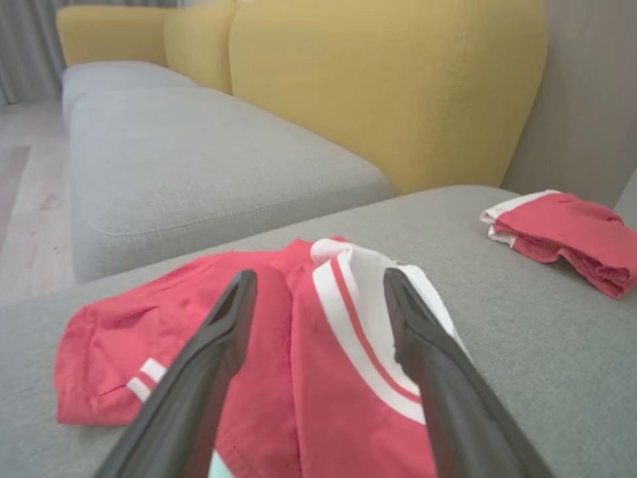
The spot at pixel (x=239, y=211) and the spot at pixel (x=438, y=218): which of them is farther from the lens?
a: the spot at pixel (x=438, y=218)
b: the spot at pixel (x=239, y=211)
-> b
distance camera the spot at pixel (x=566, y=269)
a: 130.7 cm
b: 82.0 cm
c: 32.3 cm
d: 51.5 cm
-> c
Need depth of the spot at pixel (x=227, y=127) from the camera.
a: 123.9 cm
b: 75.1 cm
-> b
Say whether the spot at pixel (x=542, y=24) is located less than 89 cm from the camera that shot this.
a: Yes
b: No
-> a
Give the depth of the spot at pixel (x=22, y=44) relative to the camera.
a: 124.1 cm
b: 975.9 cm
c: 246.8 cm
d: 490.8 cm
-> c
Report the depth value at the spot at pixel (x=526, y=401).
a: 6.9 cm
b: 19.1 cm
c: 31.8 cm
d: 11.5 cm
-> b
